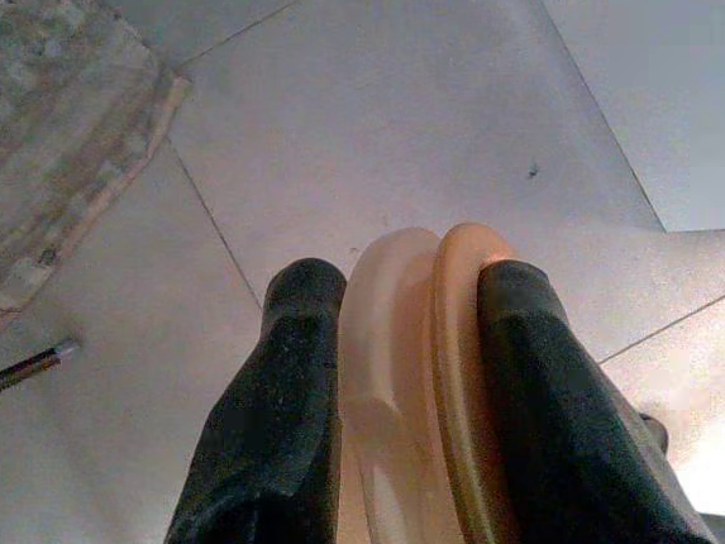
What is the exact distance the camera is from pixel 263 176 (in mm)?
649

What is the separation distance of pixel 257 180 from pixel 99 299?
0.858 feet

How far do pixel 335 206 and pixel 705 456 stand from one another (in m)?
0.560

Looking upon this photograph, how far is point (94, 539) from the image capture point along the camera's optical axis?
2.307ft

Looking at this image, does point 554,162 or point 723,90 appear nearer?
point 723,90

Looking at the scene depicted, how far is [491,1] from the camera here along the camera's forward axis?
0.623 metres

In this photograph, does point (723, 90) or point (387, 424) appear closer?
point (387, 424)

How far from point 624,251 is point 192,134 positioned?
0.563 meters

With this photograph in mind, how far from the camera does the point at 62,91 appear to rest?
0.634m

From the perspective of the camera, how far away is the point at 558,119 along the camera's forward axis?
2.066ft

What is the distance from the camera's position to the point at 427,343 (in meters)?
0.077

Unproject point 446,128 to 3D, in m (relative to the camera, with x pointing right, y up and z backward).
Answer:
(0.104, 0.179, -0.636)

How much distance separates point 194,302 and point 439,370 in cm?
63.4

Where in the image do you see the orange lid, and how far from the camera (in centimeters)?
[437,381], 7.0 centimeters

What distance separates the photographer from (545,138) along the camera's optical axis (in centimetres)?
63.2

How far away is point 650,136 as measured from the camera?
574 mm

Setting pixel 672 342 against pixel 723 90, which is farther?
pixel 672 342

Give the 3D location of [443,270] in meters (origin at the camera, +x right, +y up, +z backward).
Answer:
(0.013, 0.000, -0.084)
